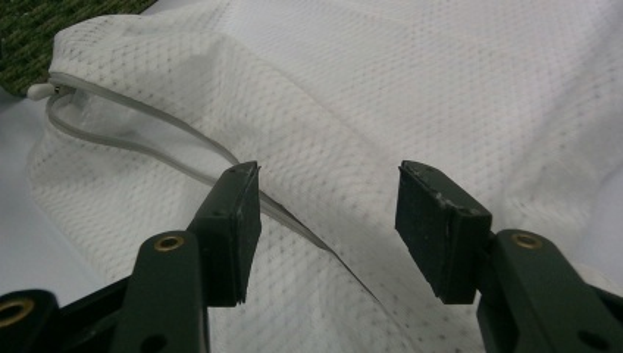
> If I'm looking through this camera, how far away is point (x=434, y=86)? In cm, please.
Roughly 20.7 centimetres from the viewpoint.
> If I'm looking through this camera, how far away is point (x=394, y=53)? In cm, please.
Roughly 23.0 centimetres from the viewpoint.
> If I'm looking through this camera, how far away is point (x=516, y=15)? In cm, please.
Roughly 22.5 centimetres from the viewpoint.
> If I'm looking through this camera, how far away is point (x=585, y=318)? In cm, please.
Roughly 5.0 centimetres from the viewpoint.
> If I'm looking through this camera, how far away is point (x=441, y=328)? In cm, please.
Roughly 11.4 centimetres from the viewpoint.
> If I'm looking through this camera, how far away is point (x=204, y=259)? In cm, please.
Roughly 7.1 centimetres from the viewpoint.
